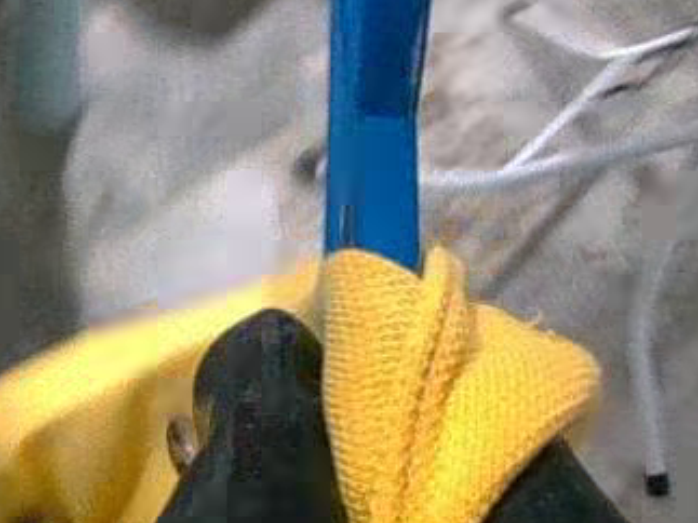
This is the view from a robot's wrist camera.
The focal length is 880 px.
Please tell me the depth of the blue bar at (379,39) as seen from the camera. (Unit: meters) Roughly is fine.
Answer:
0.10 m
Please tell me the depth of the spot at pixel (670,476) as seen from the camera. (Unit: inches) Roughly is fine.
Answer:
41 in
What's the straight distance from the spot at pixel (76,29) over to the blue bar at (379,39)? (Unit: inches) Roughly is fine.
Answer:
34 in
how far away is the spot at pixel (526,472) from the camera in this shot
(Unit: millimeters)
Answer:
64 mm
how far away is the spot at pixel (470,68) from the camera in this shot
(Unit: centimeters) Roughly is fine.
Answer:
127 cm
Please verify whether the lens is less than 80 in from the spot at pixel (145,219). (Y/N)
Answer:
Y
